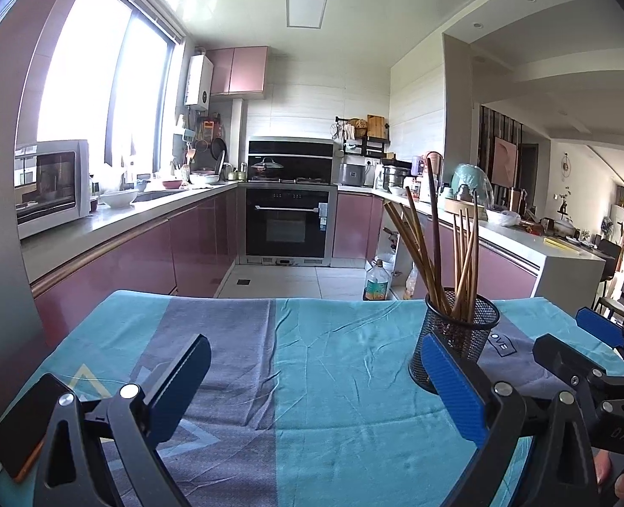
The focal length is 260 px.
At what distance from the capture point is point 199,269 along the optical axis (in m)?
1.416

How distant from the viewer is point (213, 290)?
1.717 metres

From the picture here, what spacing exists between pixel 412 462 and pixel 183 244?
4.022 ft

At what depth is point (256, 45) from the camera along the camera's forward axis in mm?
2027

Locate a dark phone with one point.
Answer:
(20, 425)

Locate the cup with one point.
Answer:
(455, 339)

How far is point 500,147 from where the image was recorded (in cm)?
273.7

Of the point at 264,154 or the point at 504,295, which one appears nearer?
the point at 504,295

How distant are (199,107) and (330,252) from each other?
1.936 m

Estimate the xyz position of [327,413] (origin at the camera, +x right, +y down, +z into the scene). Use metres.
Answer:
(0.015, 0.156, 0.222)

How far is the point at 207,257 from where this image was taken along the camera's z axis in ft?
5.113

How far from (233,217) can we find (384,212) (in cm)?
132.1

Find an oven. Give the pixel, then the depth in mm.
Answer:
[289,228], 2428 mm

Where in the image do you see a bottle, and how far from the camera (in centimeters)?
[374,280], 182.9 centimeters

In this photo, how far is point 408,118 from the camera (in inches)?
84.68

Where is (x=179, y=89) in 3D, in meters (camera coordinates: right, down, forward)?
(-1.175, -1.465, 1.783)

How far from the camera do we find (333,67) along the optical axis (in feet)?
7.930

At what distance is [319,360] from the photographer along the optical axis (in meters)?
0.299

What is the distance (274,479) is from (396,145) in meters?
2.829

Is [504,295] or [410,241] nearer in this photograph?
[410,241]

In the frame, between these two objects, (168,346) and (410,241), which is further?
(168,346)
